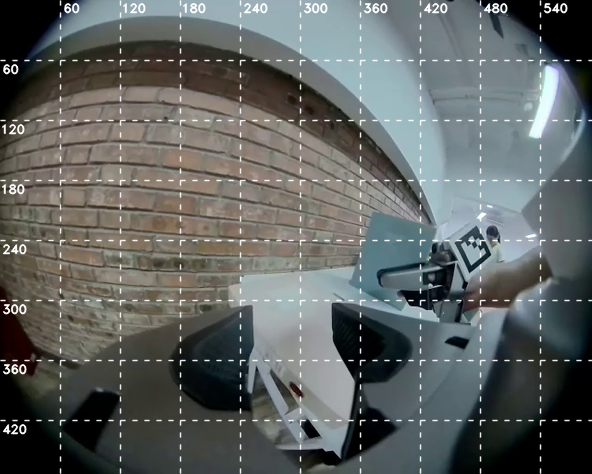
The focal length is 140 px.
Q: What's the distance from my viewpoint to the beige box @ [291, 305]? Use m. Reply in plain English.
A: From the look of it, the beige box @ [291, 305] is 0.303 m from the camera.
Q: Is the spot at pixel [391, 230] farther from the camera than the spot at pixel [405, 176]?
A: nope
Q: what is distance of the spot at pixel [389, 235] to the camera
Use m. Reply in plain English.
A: The distance from the camera to the spot at pixel [389, 235] is 0.441 m.
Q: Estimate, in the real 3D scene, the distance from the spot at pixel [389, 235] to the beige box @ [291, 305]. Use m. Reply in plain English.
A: The 3D distance between the spot at pixel [389, 235] and the beige box @ [291, 305] comes to 0.411 m.
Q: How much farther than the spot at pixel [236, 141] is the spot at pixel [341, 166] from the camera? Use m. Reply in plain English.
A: Relative to the camera, the spot at pixel [341, 166] is deeper than the spot at pixel [236, 141] by 0.213 m.
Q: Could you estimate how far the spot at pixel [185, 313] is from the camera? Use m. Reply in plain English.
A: The spot at pixel [185, 313] sits 0.387 m from the camera.
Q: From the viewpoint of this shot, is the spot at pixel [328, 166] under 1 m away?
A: yep
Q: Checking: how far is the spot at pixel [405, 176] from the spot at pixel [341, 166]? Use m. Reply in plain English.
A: The distance from the spot at pixel [405, 176] to the spot at pixel [341, 166] is 0.650 m.
